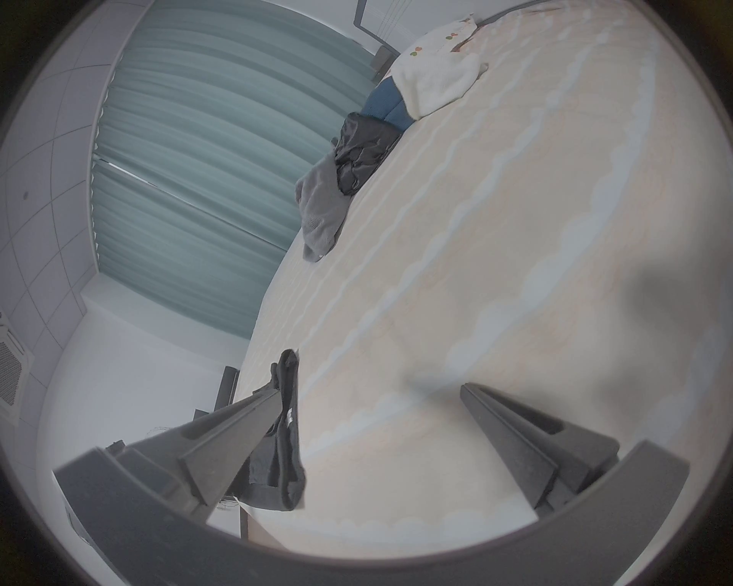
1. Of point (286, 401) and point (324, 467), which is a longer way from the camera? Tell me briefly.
Looks like point (286, 401).
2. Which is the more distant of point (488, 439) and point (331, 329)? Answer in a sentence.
Point (331, 329) is more distant.
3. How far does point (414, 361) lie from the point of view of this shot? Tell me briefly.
About 118 mm.
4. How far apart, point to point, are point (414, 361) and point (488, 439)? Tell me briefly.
Just about 62 mm.
